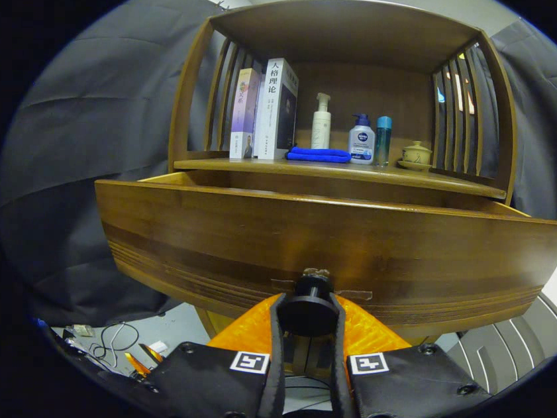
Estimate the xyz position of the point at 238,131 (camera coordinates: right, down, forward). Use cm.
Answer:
(-8.5, -17.5, 40.4)

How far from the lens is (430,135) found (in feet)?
1.481

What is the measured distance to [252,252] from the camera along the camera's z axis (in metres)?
0.148

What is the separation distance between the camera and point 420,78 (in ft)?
1.353

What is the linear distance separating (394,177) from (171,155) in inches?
13.21

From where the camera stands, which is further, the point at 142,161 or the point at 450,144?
the point at 142,161

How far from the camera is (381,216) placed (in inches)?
4.69

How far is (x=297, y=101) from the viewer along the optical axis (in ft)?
1.625

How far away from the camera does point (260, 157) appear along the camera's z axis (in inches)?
16.11

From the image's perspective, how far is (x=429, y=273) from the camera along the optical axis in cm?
11.9

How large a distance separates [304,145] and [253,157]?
18.6 centimetres

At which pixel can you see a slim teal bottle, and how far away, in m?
(384, 140), 0.424 m

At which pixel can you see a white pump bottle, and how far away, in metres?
(320, 122), 0.451 metres

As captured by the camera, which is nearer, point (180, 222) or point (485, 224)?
point (485, 224)

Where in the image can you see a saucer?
[413,166]

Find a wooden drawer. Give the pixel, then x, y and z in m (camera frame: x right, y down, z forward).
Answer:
[336, 243], at (0.036, 0.025, 0.132)

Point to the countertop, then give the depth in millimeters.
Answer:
(215, 163), 303 millimeters

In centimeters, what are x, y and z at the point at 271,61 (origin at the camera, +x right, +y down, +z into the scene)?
(-3.1, -35.1, 35.1)

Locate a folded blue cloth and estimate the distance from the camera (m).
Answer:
[318, 156], 0.416 m

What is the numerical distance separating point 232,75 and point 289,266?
484 mm

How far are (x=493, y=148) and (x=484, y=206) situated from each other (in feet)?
2.688

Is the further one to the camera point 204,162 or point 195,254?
point 204,162

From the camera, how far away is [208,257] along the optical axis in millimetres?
160
